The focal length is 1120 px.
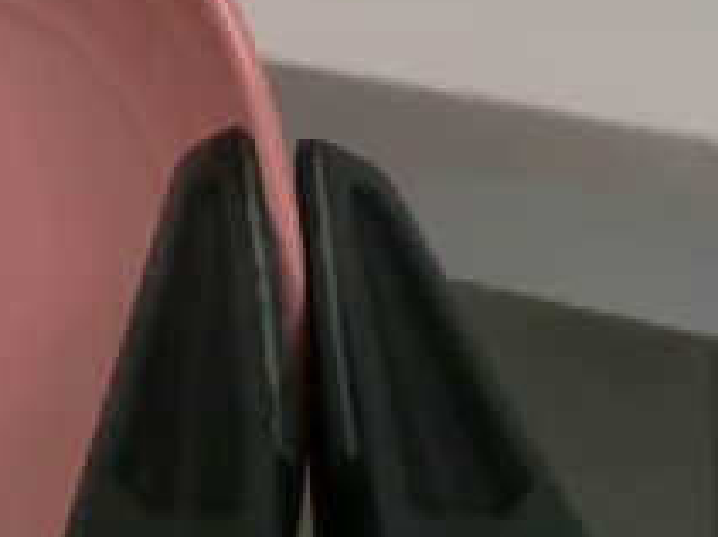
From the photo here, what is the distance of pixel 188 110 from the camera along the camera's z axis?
140 millimetres

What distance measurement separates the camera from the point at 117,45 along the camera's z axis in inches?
5.89

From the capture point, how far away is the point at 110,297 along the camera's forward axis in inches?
5.81

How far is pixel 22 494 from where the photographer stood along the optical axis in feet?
0.490

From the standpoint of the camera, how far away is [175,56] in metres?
0.142

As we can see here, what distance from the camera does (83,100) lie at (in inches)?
6.03
